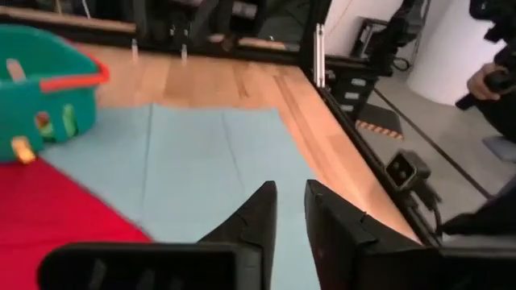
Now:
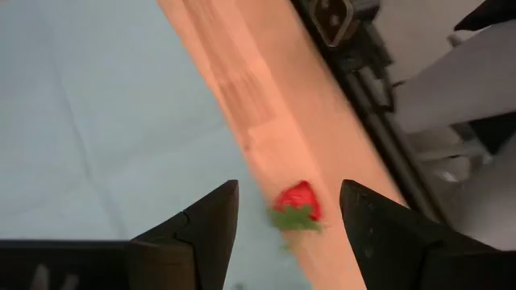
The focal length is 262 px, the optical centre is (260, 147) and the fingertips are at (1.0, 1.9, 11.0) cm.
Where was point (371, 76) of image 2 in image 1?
[425, 210]
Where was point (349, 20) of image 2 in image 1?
[413, 175]
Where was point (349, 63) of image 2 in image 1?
[409, 201]
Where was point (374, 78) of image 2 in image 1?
[427, 211]
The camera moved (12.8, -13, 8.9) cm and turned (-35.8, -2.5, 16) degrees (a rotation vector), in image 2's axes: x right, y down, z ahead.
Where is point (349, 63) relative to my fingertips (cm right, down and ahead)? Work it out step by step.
Same point in image 1: (409, 201)
Lens distortion: small
With the camera's turn undone = (409, 201) rotated by (35.8, 2.5, -16) degrees = (431, -25)
Shift in y = -25 - 63 = -88 px
Pixels from centre = -25 - 147 = -172 px
Depth = (focal length * move down - pixels from centre * move ahead) / shift = (262 * (-13) - (-172) * 8.9) / (-88) = (-3406 - (-1530.8)) / (-88) = -1875.2 / (-88) = 21.3 cm
Right of the camera = (x - centre x) * depth / focal length = (349 - 260) * 21.3 / 262 = 7.2 cm
Down from the camera = (y - centre y) * depth / focal length = (63 - 147) * 21.3 / 262 = -6.8 cm
Offset = (right, down, depth) - fingertips = (7.2, -6.8, 21.3) - (1.0, 1.9, 11.0) = (6.2, -8.7, 10.3) cm
Between the fingers? no
